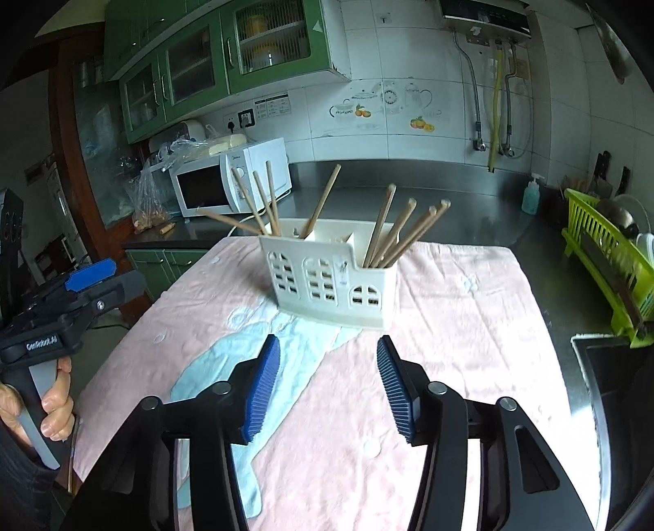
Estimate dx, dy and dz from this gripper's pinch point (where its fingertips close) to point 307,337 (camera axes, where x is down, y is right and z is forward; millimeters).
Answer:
(53, -29, 241)

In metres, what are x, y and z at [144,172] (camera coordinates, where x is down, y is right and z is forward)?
(-0.542, -0.929, 0.962)

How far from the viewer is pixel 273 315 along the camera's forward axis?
42.1 cm

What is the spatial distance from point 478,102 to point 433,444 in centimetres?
112.3

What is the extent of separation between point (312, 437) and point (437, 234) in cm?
56.8

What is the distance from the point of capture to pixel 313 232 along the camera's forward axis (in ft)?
1.24

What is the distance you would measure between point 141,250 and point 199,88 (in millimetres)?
766

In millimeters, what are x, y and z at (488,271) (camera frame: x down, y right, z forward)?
(-15, 333, 439)

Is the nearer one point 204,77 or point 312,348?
point 312,348

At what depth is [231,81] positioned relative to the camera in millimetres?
623

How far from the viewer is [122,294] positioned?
12.0 centimetres

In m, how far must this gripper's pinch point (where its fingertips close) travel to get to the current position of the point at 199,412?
0.08

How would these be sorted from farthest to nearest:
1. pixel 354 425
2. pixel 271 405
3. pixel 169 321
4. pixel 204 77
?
pixel 204 77 → pixel 169 321 → pixel 271 405 → pixel 354 425

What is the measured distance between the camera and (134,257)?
100.1cm

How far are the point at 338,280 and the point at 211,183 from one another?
30.65 inches

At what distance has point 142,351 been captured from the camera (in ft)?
1.20

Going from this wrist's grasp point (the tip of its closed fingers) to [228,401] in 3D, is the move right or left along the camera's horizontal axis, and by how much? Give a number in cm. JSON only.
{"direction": "left", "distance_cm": 3.3}

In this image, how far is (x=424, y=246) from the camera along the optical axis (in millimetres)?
536

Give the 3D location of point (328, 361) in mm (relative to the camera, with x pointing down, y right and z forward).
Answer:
(114, 3, 332)

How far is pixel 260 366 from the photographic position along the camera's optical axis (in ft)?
0.30

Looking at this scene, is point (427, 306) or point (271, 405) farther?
point (427, 306)

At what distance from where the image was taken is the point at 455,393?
0.233 feet

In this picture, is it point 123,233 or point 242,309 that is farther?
point 123,233

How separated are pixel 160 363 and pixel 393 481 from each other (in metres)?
0.39

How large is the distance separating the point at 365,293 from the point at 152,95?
4.160 ft

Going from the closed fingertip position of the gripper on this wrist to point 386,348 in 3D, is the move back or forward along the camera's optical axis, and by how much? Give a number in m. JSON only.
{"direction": "back", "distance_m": 0.025}

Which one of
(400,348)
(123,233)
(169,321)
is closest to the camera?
(400,348)
